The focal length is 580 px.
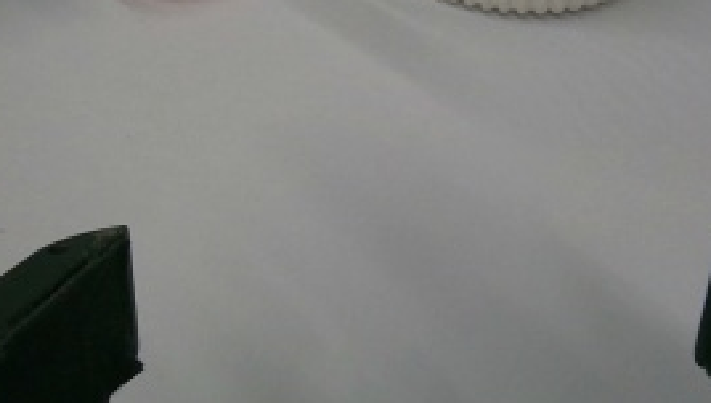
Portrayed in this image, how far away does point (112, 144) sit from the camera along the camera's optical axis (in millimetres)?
205

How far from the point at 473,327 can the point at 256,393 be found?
58 millimetres

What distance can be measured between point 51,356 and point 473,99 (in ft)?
0.548

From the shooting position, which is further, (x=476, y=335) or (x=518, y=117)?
(x=518, y=117)

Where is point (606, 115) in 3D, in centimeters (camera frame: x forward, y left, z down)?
(19.6, -8.5, -2.9)

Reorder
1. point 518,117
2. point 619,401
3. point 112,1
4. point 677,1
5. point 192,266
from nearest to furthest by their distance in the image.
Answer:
point 619,401
point 192,266
point 518,117
point 677,1
point 112,1

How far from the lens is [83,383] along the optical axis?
7.5cm

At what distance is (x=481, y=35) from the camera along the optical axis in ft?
0.746

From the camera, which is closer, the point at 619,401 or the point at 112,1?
the point at 619,401

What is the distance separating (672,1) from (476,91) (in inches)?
3.88

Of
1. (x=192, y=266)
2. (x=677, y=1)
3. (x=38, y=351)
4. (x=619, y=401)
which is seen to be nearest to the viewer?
(x=38, y=351)

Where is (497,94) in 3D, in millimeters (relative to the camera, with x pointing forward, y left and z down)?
(206, -51, -38)

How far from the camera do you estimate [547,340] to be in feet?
0.483

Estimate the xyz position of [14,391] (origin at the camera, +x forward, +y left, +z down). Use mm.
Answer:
(62, 37, 20)

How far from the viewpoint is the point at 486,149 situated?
0.623ft

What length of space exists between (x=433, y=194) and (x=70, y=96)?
147 mm

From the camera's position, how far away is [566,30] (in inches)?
8.87

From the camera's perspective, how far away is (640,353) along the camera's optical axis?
143 mm

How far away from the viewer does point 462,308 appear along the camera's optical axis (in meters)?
0.155

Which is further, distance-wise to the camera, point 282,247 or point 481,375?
point 282,247

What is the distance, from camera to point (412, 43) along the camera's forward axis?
0.227m

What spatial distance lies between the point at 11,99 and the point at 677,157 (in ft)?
0.795

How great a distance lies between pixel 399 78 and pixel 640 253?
103 mm
